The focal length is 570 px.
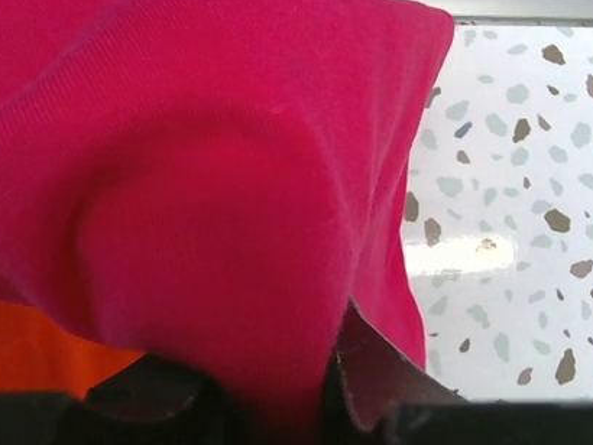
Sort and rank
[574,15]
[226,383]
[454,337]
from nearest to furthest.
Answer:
[226,383] → [454,337] → [574,15]

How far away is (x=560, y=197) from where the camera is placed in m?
0.40

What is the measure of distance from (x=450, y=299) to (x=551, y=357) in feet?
0.28

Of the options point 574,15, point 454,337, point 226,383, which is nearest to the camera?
point 226,383

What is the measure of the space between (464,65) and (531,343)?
0.20 metres

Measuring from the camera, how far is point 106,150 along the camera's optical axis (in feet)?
0.29

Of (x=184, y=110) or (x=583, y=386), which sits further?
(x=583, y=386)

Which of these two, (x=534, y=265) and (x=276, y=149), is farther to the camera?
(x=534, y=265)

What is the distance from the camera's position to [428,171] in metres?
0.39

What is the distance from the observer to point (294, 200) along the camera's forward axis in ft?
0.29

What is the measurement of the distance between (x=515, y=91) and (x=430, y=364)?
0.21 meters

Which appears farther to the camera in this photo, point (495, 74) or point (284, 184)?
point (495, 74)

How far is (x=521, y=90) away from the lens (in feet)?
1.32

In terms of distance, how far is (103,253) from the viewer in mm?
91

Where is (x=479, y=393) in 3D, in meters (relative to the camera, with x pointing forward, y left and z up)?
(0.376, -0.122, -0.114)

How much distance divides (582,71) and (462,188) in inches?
5.53

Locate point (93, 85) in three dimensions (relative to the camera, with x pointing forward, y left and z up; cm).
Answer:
(8.9, 3.2, 2.2)

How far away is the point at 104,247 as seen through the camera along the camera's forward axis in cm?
9.1

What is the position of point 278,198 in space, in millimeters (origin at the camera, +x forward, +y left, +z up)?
(89, 3, 4)

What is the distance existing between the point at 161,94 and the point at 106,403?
0.153 ft

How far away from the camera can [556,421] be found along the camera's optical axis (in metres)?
0.03

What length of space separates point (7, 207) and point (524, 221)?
1.203ft

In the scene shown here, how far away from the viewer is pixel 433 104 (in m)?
0.39
